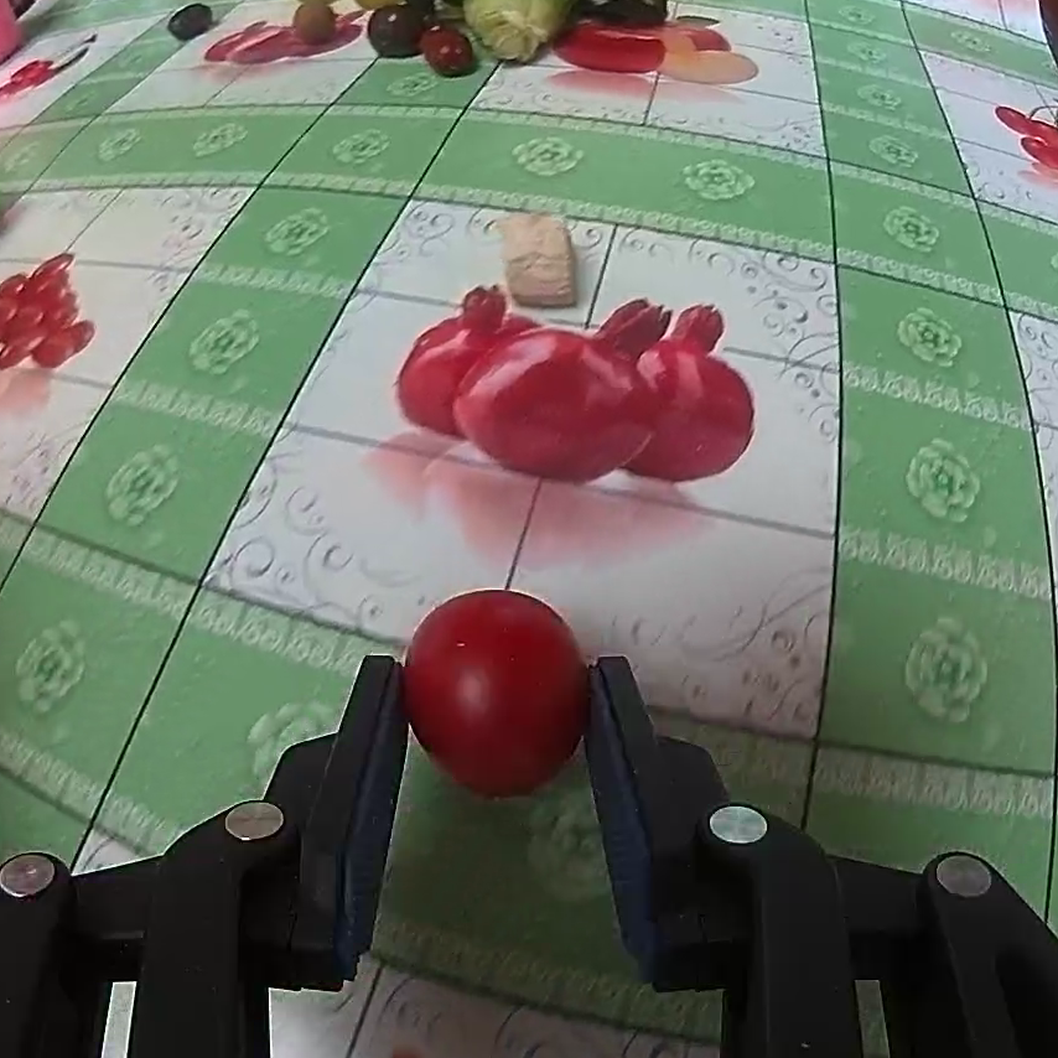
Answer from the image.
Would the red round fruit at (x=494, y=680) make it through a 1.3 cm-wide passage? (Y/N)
N
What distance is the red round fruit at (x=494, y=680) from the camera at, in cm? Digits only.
10.6
